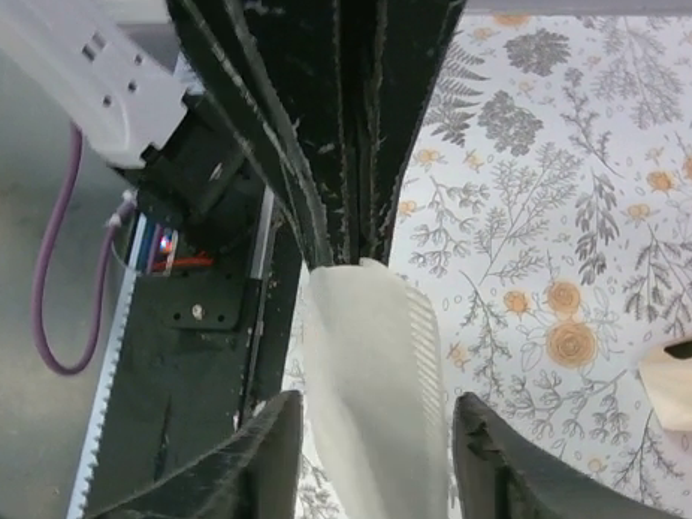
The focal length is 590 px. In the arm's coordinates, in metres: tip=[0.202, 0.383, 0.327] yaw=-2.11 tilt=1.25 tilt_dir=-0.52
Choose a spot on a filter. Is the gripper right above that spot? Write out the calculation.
Filter: at (371, 382)
Where the gripper would land: (376, 406)
Offset right in the picture ~ 0.000 m
Offset up in the picture ~ 0.001 m
Picture right, in the arm's axes = (cos(yaw), sin(yaw)) = (cos(-2.11), sin(-2.11)) = (-0.513, -0.858)
Picture up, in the arm's axes = (-sin(yaw), cos(yaw)) = (0.858, -0.513)
Move = offset right * picture right + offset up * picture up = 0.000 * (-0.513, -0.858) + 0.001 * (0.858, -0.513) = (0.001, -0.001) m
Goal = tip + move = (0.202, 0.383) + (0.001, -0.001) = (0.203, 0.382) m
Distance to move = sqrt(0.001**2 + (-0.001)**2) = 0.001 m
Lined up (within 0.02 m)? 0.001 < 0.02, so yes
